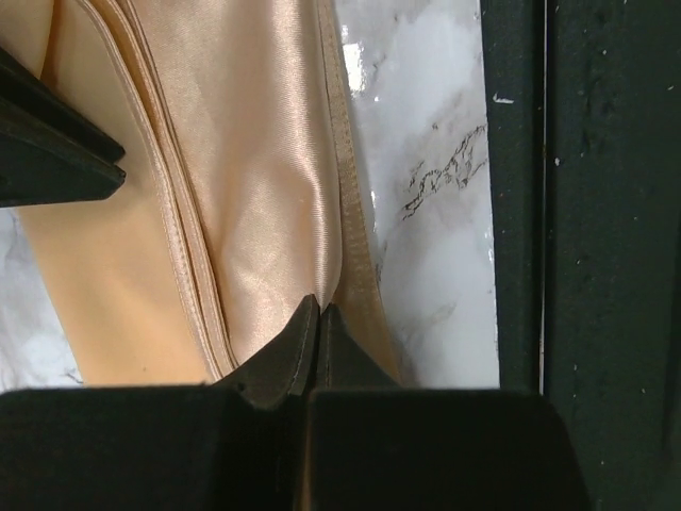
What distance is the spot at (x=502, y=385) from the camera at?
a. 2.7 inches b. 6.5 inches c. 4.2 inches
b
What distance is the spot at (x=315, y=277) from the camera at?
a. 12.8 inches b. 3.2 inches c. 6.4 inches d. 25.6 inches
c
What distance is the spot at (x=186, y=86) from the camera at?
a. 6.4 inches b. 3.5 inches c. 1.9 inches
a
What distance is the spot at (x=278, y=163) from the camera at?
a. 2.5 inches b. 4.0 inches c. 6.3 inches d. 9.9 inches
c
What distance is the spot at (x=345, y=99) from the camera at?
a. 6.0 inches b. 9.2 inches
a
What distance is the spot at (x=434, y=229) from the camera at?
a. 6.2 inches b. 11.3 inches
a
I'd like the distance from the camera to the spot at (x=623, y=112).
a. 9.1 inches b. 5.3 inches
b
